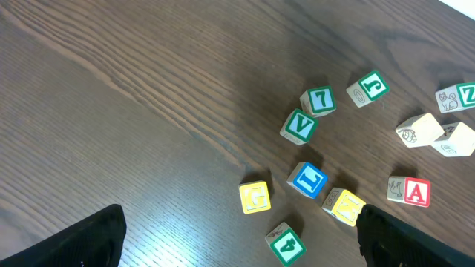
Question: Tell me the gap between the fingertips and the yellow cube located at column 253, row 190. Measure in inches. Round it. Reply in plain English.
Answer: The straight-line distance between the gripper tips and the yellow cube located at column 253, row 190 is 7 in.

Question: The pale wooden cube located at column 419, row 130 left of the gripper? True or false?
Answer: false

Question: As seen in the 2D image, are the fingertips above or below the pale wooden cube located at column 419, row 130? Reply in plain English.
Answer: The fingertips appear below the pale wooden cube located at column 419, row 130 in the 2D image.

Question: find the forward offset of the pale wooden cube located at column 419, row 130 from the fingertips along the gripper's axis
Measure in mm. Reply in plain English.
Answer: Measured along the approach axis, the fingertips are short of the pale wooden cube located at column 419, row 130 by 183 mm.

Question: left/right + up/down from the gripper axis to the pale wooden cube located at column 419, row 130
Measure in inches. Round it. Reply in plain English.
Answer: Aligning the claw with the pale wooden cube located at column 419, row 130 in the gripper's own frame takes 8 in to the right and 2 in down.

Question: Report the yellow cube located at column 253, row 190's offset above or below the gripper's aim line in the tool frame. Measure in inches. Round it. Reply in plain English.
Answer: The up/down move of the end effector in its own frame that lines it up with the yellow cube located at column 253, row 190 is 4 in down.

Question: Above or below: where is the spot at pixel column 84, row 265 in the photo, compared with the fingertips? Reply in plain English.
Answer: The spot at pixel column 84, row 265 appears below the fingertips in the photo.

